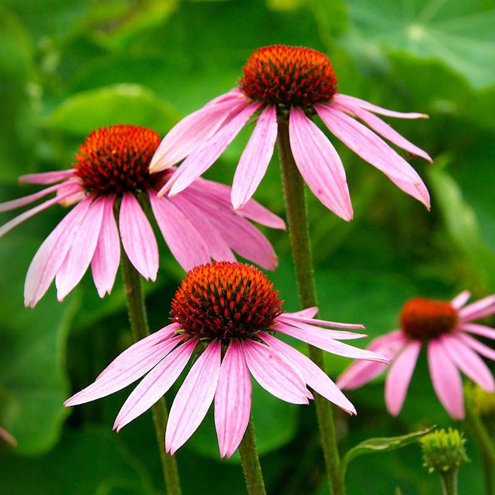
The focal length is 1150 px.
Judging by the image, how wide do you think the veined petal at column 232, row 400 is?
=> 0.4 inches.
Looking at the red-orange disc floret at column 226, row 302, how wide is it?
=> 1.3 inches.
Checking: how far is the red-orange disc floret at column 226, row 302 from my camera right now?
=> 13.2 inches.
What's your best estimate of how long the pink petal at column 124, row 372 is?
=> 1.5 inches.
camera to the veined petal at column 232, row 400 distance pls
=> 11.7 inches.
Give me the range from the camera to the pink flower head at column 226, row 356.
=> 12.5 inches.
